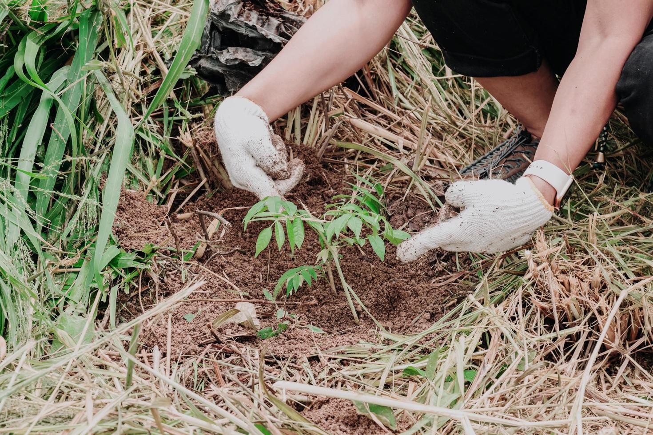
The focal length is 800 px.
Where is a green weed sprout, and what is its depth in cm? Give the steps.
Pixel: (329, 232)
Edges: (256, 245), (408, 233)
Apparent size = √((408 - 256)² + (245 - 233)²) = 152 px
Physical size ≈ 18.1 cm
Distance from the camera = focal length × physical size / apparent size = 800 × 18.1 / 152 = 95.3 cm
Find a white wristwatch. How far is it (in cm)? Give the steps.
Pixel: (551, 178)
Edges: (533, 162), (566, 191)
Apparent size = √((566 - 533)² + (191 - 162)²) = 44 px
Physical size ≈ 5.4 cm
Distance from the camera = focal length × physical size / apparent size = 800 × 5.4 / 44 = 98.2 cm
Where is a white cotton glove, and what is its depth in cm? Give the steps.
Pixel: (483, 218)
Edges: (397, 248), (544, 199)
Apparent size = √((544 - 397)² + (248 - 199)²) = 155 px
Physical size ≈ 19.2 cm
Distance from the camera = focal length × physical size / apparent size = 800 × 19.2 / 155 = 99.1 cm
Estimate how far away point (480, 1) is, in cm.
105.4
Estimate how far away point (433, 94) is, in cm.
136.3
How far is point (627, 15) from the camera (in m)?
0.944
